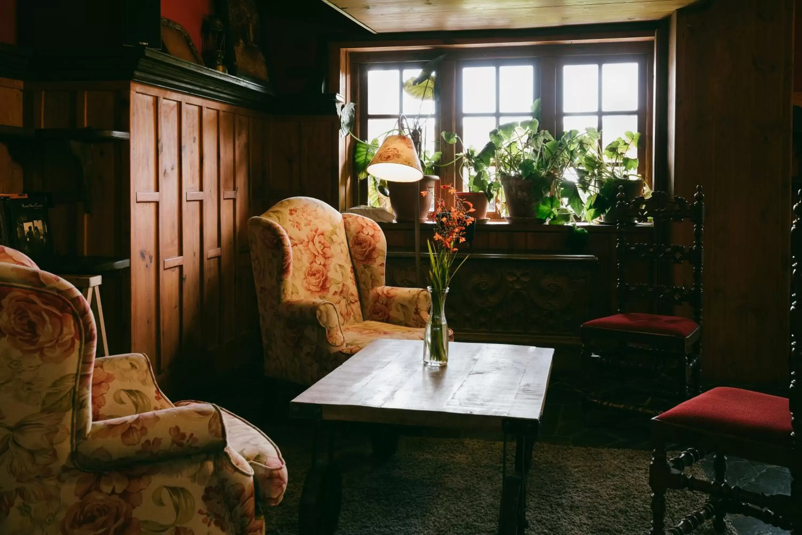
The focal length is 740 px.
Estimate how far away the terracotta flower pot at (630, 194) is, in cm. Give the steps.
Endpoints: (615, 178), (615, 223)
Physical size: about 27.0 cm
Size in the image = 223 - 178 = 45 px
Depth = focal length * physical size / size in the image = 740 * 27.0 / 45 = 444.0 cm
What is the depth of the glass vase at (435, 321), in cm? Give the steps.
Endpoints: (438, 290), (435, 366)
Physical size: about 27.1 cm
Size in the image = sqrt((438 - 435)^2 + (366 - 290)^2) = 76 px
Depth = focal length * physical size / size in the image = 740 * 27.1 / 76 = 263.9 cm
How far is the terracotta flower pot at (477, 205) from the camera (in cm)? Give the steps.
Endpoints: (462, 191), (483, 220)
Physical size: about 22.7 cm
Size in the image = sqrt((483 - 462)^2 + (220 - 191)^2) = 36 px
Depth = focal length * physical size / size in the image = 740 * 22.7 / 36 = 466.6 cm
